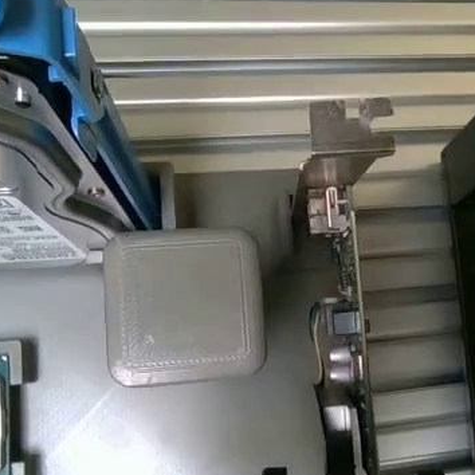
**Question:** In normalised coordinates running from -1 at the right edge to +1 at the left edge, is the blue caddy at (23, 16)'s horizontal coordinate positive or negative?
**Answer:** positive

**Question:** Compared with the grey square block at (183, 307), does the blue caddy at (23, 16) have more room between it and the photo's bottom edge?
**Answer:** yes

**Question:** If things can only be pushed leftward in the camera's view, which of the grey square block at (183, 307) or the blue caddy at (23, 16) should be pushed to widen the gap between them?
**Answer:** the blue caddy

